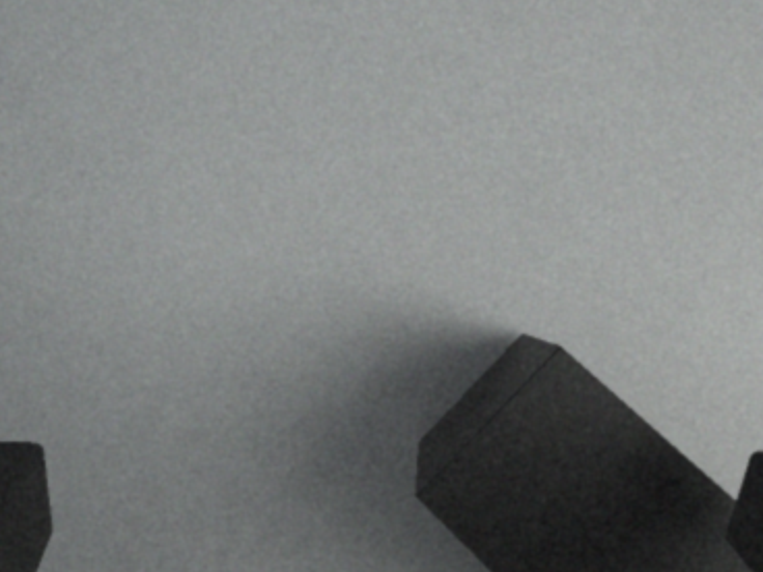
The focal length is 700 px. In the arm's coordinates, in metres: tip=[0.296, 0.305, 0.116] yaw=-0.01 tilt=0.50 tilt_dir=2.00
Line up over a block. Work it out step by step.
Block: pixel (585, 504)
Going straight down, the gripper lands at: (408, 414)
Error right in the picture ≈ 0.033 m
Error up in the picture ≈ -0.007 m
Picture right, in the arm's axes = (cos(yaw), sin(yaw)) = (cos(-0.01), sin(-0.01)) = (1.000, -0.010)
Picture up, in the arm's axes = (-sin(yaw), cos(yaw)) = (0.010, 1.000)
Move = error right * picture right + error up * picture up = 0.033 * (1.000, -0.010) + (-0.007) * (0.010, 1.000) = (0.033, -0.007) m
New position = tip + move = (0.296, 0.305) + (0.033, -0.007) = (0.329, 0.298) m
Length of the move = sqrt(0.033^2 + (-0.007)^2) = 0.034 m
Lined up before moving (within 0.02 m)? 0.034 >= 0.02, so no
